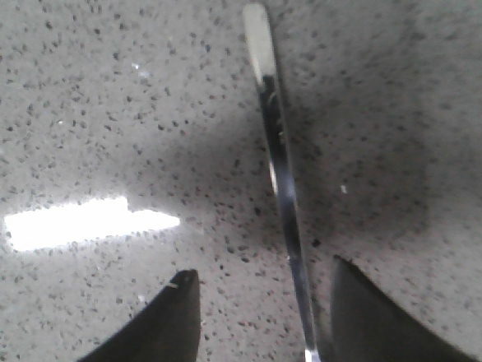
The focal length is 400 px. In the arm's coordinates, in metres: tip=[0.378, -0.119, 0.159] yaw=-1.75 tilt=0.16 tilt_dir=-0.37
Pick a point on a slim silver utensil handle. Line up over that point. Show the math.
Slim silver utensil handle: at (260, 29)
Going straight down, the gripper lands at: (265, 243)
Error right in the image ≈ 0.000 m
Error up in the image ≈ 0.081 m
Image right, in the arm's axes = (cos(yaw), sin(yaw)) = (cos(-1.75), sin(-1.75)) = (-0.178, -0.984)
Image up, in the arm's axes = (-sin(yaw), cos(yaw)) = (0.984, -0.178)
Move = error right × image right + error up × image up = 0.000 × (-0.178, -0.984) + 0.081 × (0.984, -0.178) = (0.080, -0.014) m
Target = tip + move = (0.378, -0.119) + (0.080, -0.014) = (0.458, -0.133) m
Length of the move = √(0.080² + (-0.014)²) = 0.081 m
Lined up to begin with (within 0.02 m)? 0.081 ≥ 0.02, so no
